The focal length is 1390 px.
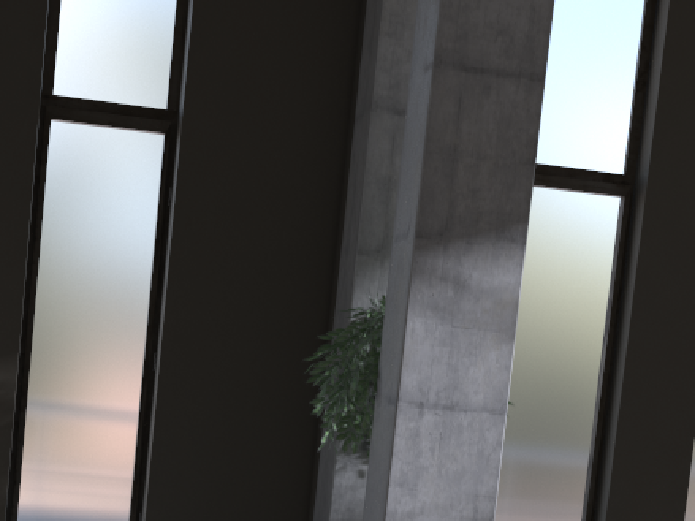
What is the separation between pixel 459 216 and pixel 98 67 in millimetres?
2653

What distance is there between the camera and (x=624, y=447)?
329 inches

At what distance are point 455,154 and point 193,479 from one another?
8.12 ft

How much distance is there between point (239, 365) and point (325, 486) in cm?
84

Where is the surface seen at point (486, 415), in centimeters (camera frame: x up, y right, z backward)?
(-68, 61, -610)

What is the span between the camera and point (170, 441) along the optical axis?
7.47 metres

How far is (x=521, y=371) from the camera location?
846cm

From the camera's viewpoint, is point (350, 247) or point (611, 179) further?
point (611, 179)

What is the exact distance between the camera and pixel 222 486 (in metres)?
7.51

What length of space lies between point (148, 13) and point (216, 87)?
2.11ft

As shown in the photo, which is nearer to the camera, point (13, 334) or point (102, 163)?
point (13, 334)

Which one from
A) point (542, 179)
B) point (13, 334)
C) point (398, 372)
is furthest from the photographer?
point (542, 179)

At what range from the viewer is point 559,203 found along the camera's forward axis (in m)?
8.56

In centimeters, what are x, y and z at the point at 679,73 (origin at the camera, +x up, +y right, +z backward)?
(106, 193, -854)

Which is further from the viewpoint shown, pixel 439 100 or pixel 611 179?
pixel 611 179

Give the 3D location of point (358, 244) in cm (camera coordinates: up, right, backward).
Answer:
(7, 5, -720)

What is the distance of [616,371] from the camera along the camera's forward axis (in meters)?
8.48

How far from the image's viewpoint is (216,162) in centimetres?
761

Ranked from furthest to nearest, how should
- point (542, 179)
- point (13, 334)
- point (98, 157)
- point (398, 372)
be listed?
point (542, 179) → point (98, 157) → point (13, 334) → point (398, 372)

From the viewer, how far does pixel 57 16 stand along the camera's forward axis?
7758 mm

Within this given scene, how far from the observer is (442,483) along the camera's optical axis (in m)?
6.04

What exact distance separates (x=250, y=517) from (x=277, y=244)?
58.9 inches

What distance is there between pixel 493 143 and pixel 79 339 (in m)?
2.77
